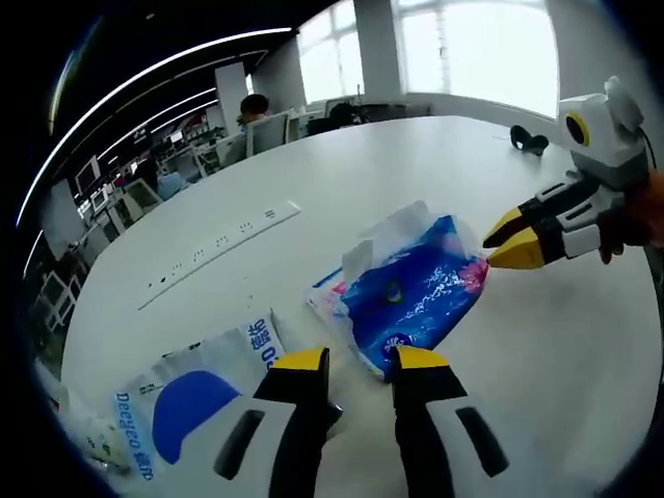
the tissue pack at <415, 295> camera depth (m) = 0.16
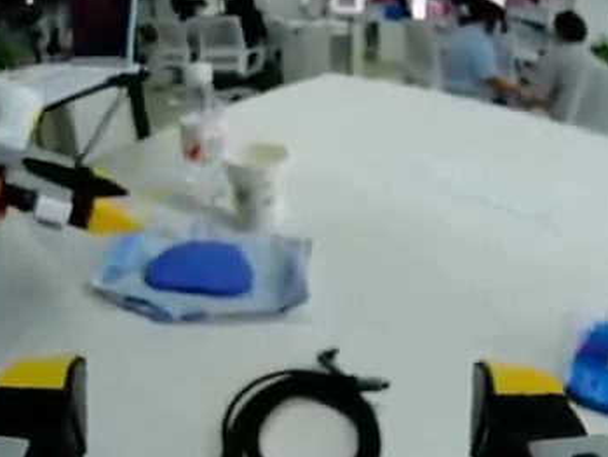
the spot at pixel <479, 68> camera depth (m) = 1.85
